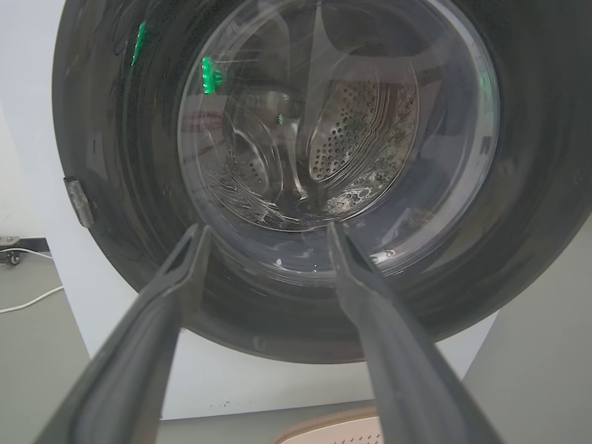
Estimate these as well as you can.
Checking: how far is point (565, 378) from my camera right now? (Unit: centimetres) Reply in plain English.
I'd say 64.4 centimetres.
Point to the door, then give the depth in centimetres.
(549, 184), 32.0 centimetres
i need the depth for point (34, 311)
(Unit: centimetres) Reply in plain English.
About 71.4 centimetres.
